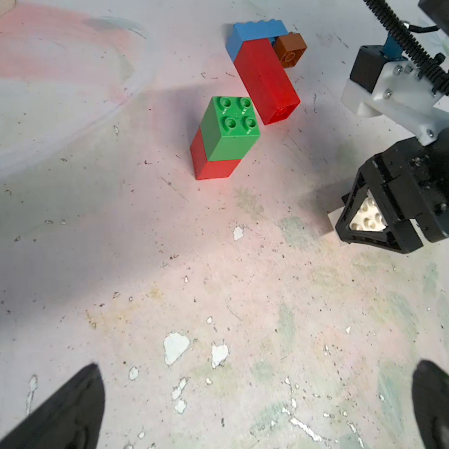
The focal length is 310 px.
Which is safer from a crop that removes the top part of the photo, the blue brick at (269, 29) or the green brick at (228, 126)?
The green brick
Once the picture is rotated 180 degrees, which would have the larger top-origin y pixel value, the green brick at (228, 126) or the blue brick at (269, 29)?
The blue brick
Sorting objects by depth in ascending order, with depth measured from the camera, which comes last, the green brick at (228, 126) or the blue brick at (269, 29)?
The blue brick
